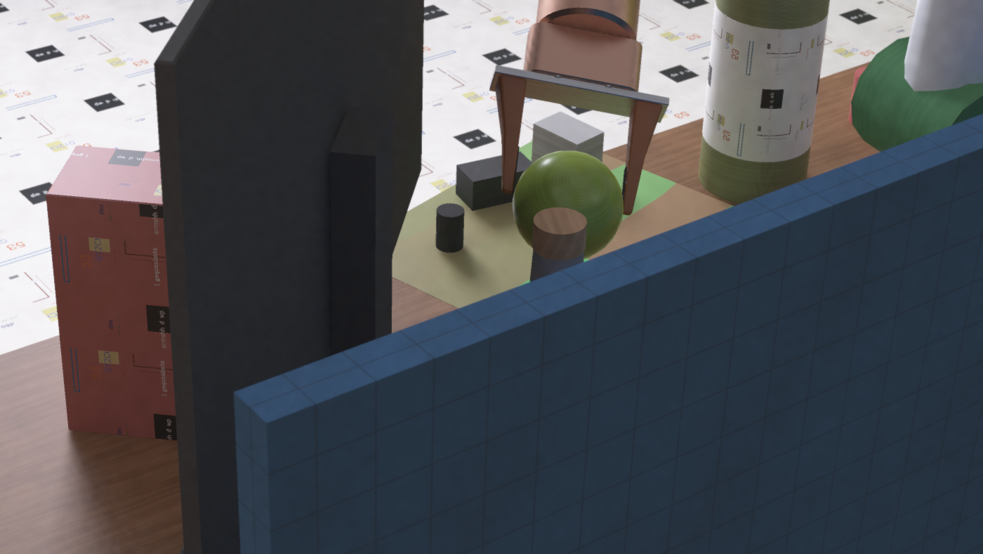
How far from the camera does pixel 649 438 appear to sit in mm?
747

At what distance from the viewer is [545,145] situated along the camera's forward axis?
5.387 ft

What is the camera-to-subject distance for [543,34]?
4.373 ft

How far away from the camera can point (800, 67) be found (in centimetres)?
156.0

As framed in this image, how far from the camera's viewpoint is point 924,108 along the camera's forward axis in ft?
4.548

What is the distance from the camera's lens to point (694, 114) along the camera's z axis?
3.750 meters

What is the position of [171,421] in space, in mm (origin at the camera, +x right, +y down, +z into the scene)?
(-209, 94, 1321)

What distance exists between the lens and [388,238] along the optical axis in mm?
1162

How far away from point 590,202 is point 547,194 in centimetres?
2.7

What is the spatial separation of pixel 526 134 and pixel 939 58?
2.300 meters

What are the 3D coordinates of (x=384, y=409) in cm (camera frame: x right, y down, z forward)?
(-3.5, 4.3, 65.4)

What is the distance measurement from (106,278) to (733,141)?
0.555 metres

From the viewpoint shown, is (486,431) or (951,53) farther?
(951,53)

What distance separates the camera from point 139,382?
1.307 m

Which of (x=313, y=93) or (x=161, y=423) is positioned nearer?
(x=313, y=93)

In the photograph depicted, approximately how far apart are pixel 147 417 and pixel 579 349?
2.217 feet

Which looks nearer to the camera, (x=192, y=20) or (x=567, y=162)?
(x=192, y=20)
